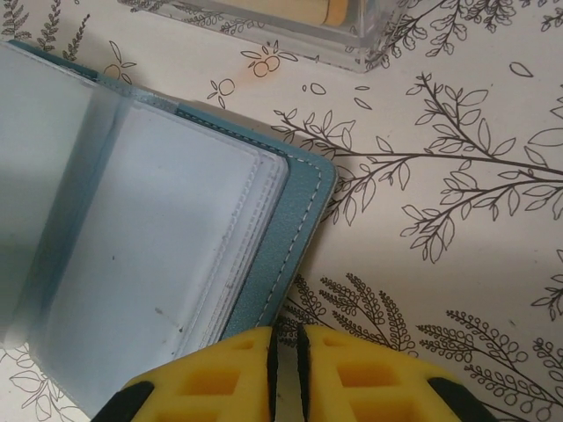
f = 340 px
[INFO] viewer distance to the point at (263, 96): 105 mm
[INFO] real distance the point at (298, 93) to the point at (361, 192): 35 mm
[INFO] the point at (298, 93) distance from viewpoint: 101 mm
[INFO] depth to the point at (317, 289): 94 mm
